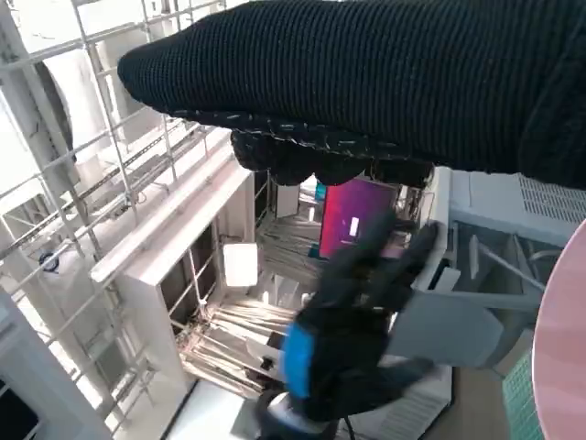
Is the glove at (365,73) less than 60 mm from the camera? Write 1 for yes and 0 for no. 0
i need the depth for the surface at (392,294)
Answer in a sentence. The camera is separated from the surface at (392,294) by 249 mm.
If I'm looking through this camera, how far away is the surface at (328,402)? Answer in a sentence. The camera sees the surface at (328,402) at a depth of 244 mm.
